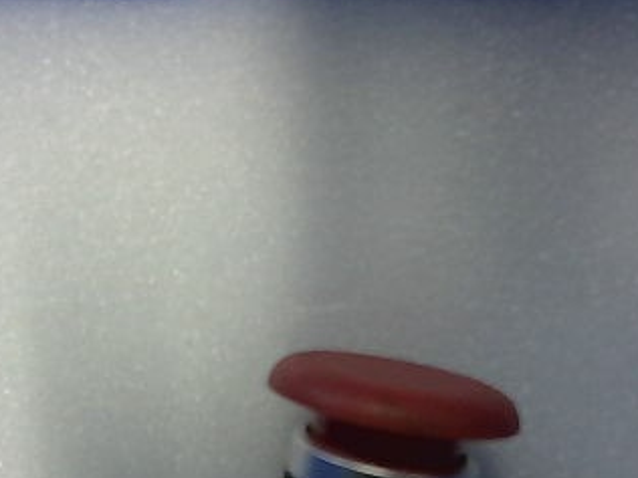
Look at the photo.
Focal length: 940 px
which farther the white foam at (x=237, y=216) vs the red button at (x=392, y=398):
The white foam
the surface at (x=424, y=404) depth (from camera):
13.6cm
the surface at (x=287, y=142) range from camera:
16.6cm
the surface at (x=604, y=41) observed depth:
16.6cm
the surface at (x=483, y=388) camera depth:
14.7cm
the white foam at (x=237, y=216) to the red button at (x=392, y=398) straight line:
4.7cm
